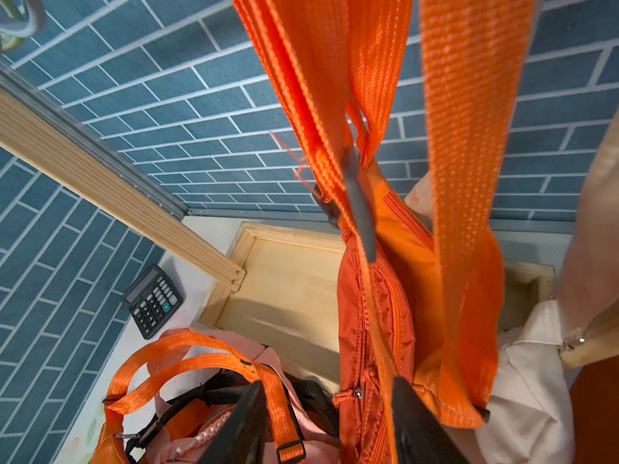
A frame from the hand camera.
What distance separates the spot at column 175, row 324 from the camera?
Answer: The camera sees the spot at column 175, row 324 at a depth of 61.8 cm.
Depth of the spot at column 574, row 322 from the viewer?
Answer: In this image, the depth of the spot at column 574, row 322 is roughly 14.3 cm.
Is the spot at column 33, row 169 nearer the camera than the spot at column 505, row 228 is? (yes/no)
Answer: No.
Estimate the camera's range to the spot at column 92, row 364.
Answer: The camera is separated from the spot at column 92, row 364 by 67.9 cm.
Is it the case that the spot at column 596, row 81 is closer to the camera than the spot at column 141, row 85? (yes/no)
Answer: Yes.
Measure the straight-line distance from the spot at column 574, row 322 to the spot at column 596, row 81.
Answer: The segment joining the spot at column 574, row 322 and the spot at column 596, row 81 has a length of 24.7 cm.
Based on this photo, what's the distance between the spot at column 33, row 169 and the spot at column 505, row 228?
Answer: The segment joining the spot at column 33, row 169 and the spot at column 505, row 228 has a length of 92.5 cm.
